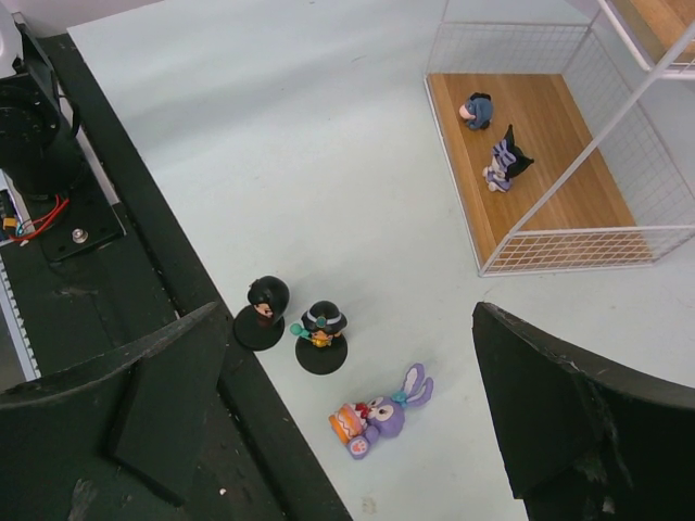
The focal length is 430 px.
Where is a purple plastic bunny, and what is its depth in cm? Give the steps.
Pixel: (387, 409)
Edge pixels: (376, 397), (402, 429)
Apparent size = sqrt((402 - 376)^2 + (429 - 397)^2) = 41 px
Physical size: about 3.2 cm
Depth = focal length * physical size / apparent size = 430 * 3.2 / 41 = 33.6 cm
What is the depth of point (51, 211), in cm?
41.6
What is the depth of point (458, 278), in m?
0.43
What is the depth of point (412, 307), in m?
0.41
